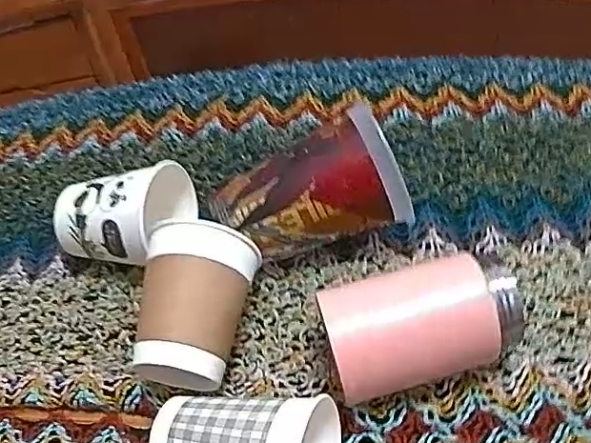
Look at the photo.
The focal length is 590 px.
[request] Pushing a blind up over this picture from the bottom, which disappears first: the pink tumbler or the white panda cup seen at [104, 219]?
[1] the white panda cup [2] the pink tumbler
[reply] 2
[request] Which arrow key, right or left, moves a cursor on this image from the pink tumbler toward the brown paper cup seen at [199, 275]?
[1] left [2] right
[reply] 1
[request] Using only one horizontal arrow key, which one, right or left, walks a crosshair from the pink tumbler onto the brown paper cup seen at [199, 275]?
[1] left [2] right
[reply] 1
[request] Mirror this picture across its horizontal midline: is the white panda cup seen at [104, 219] now left or right of centre?
[1] left [2] right
[reply] 1
